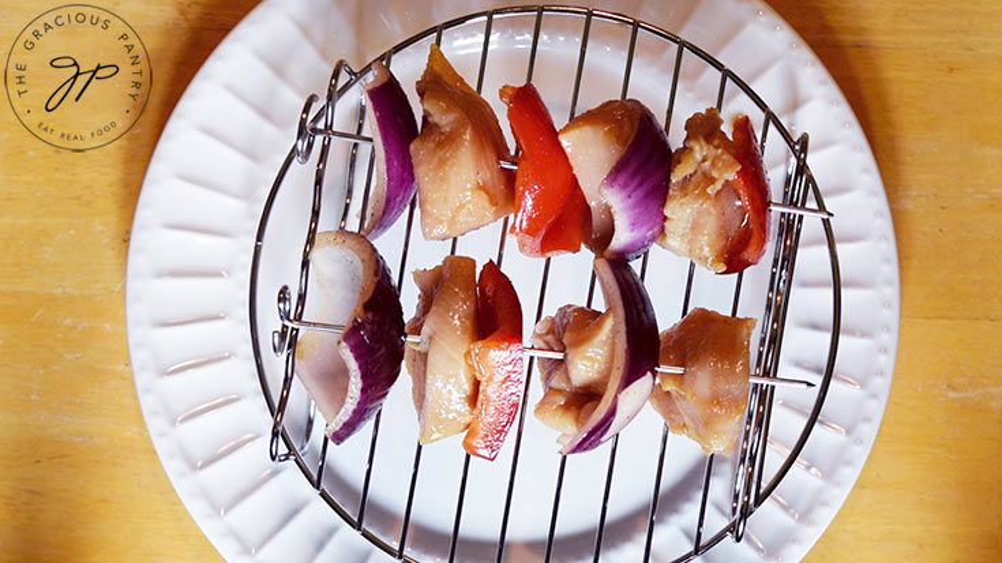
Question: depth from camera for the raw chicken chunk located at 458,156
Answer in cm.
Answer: Roughly 37.3 centimetres

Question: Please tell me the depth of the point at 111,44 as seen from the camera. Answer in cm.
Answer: Roughly 46.1 centimetres

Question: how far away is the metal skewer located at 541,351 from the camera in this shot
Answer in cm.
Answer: Roughly 38.5 centimetres

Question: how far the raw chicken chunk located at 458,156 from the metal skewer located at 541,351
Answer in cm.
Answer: Roughly 7.1 centimetres

